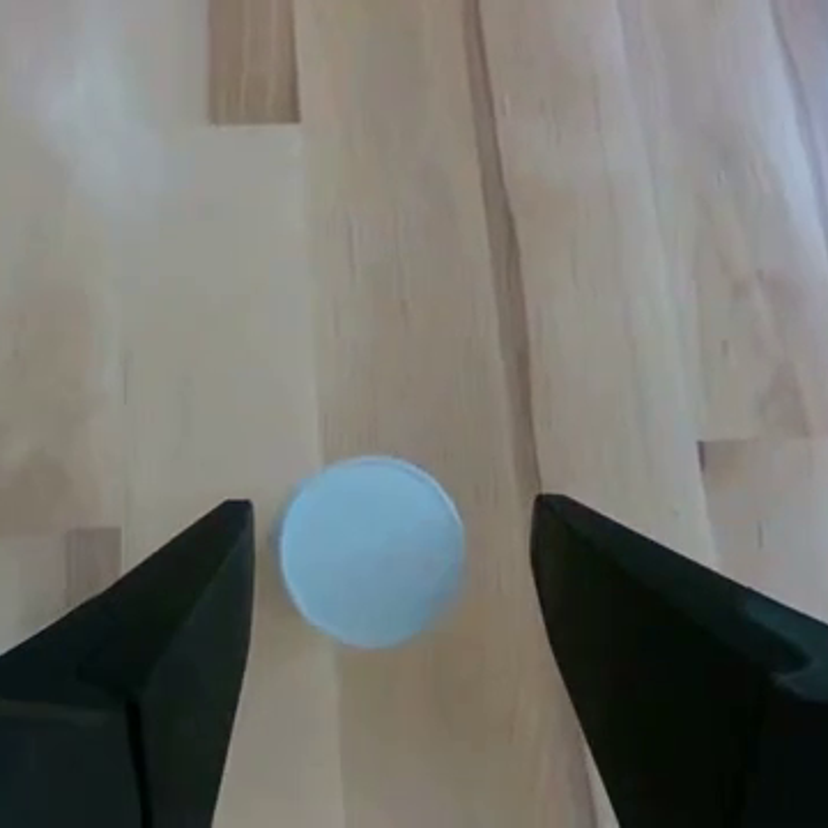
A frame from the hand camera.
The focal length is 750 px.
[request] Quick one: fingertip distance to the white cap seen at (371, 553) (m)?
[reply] 0.010 meters.
